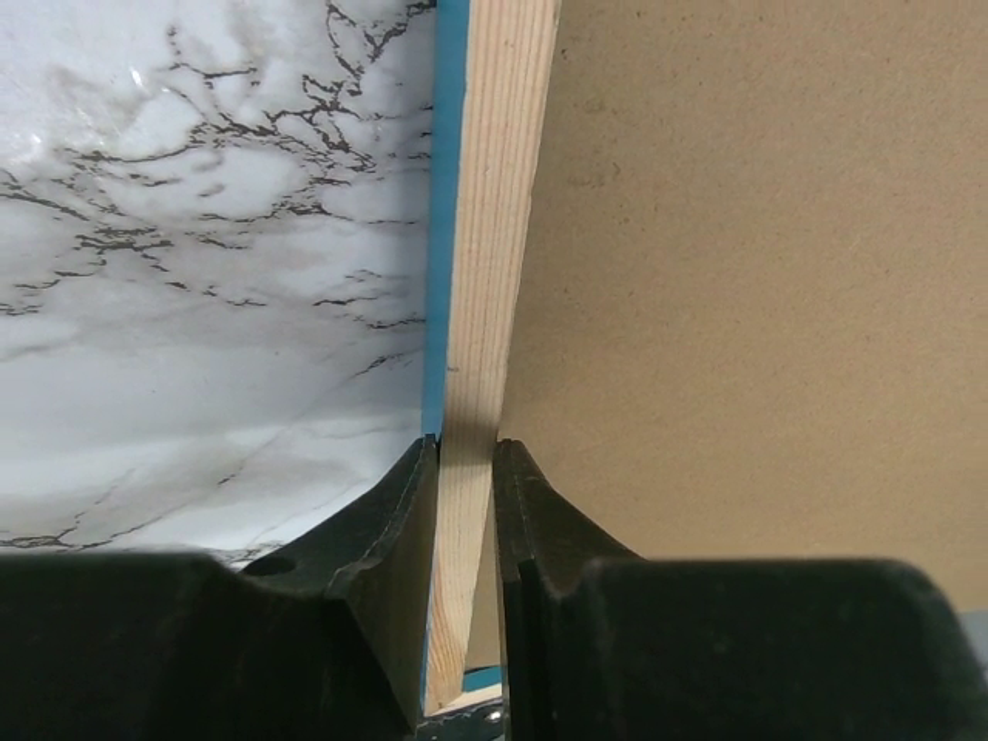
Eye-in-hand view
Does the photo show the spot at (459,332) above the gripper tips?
Yes.
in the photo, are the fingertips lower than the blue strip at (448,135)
Yes.
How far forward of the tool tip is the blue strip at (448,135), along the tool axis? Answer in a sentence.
Measured along the approach axis, the fingertips are short of the blue strip at (448,135) by 0.027 m.
